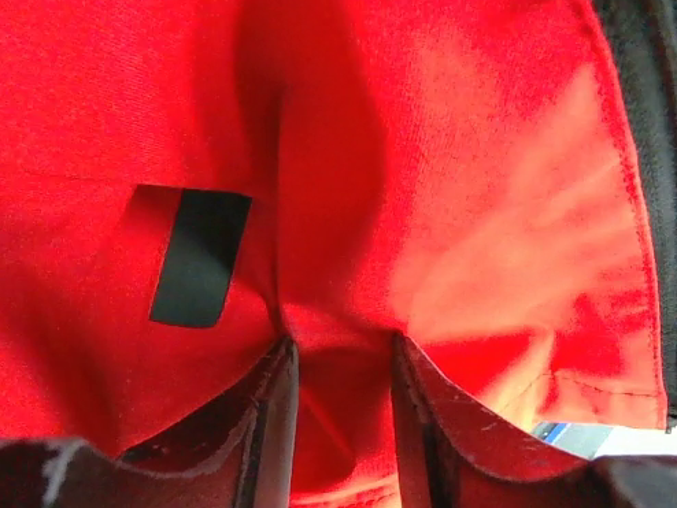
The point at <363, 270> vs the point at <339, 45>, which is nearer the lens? point at <339, 45>
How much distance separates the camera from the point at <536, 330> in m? 0.161
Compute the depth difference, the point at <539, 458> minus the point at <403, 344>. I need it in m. -0.064
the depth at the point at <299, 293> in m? 0.128
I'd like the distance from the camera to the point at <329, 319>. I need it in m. 0.132
